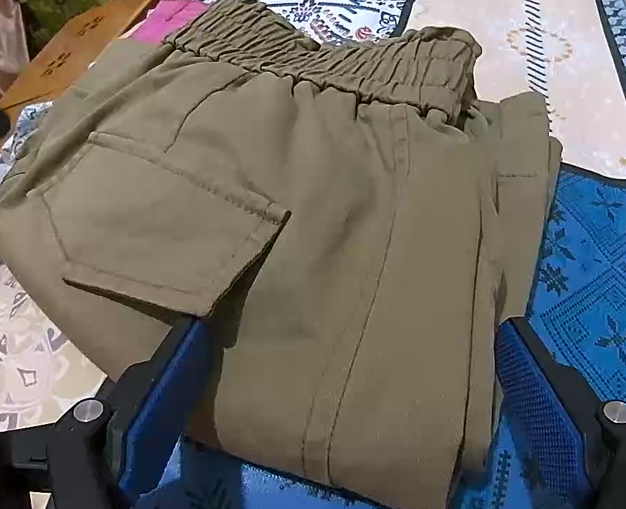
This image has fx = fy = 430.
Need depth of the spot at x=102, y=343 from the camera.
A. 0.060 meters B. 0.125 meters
B
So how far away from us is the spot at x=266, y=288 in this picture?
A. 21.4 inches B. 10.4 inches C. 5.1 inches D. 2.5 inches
C
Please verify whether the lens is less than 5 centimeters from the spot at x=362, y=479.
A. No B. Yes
A
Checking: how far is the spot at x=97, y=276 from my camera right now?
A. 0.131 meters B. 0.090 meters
A
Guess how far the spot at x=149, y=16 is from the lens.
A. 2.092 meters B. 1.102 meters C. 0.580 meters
C
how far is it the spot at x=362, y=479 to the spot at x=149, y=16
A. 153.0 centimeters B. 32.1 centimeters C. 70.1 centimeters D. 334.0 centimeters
C
